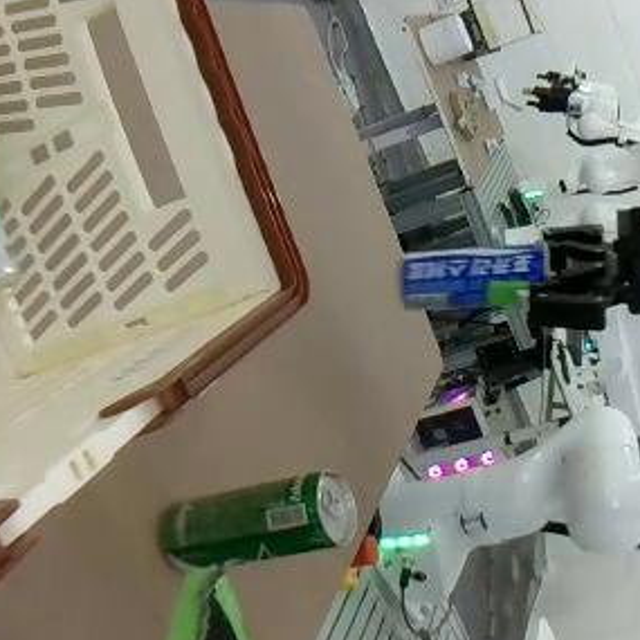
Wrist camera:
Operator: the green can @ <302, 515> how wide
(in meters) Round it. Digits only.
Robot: 0.05
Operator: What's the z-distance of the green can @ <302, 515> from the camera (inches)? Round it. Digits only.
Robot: 20
